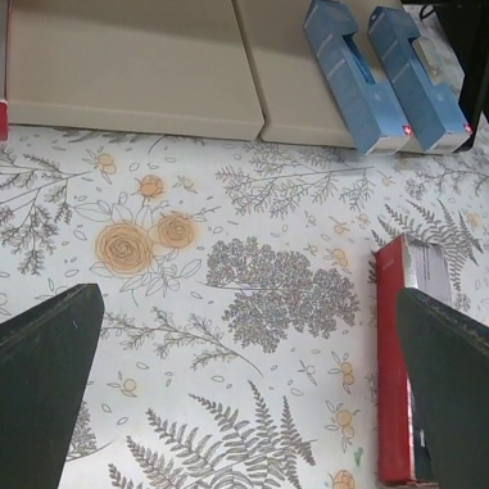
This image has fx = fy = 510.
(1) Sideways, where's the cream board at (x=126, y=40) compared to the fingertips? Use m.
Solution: Probably 0.099 m to the left.
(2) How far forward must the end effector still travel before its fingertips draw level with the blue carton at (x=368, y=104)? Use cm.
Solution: The blue carton at (x=368, y=104): 28.0 cm.
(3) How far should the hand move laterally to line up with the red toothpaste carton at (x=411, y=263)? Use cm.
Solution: Best guess: 12.9 cm to the right.
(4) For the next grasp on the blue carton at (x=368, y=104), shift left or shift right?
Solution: The answer is right.
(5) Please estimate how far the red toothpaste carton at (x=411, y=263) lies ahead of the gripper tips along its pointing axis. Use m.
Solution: 0.161 m along the approach axis.
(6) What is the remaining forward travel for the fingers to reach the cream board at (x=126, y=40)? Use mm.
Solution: Approx. 288 mm.
